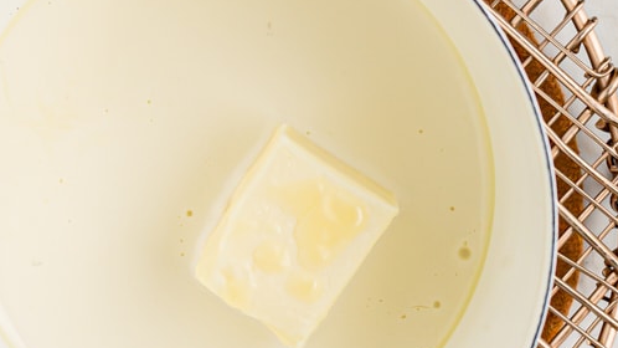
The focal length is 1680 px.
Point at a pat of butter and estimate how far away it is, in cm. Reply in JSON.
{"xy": [293, 235], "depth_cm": 40.6}
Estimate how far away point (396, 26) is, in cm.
41.5
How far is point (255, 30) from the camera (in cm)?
42.3
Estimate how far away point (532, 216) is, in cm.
39.7
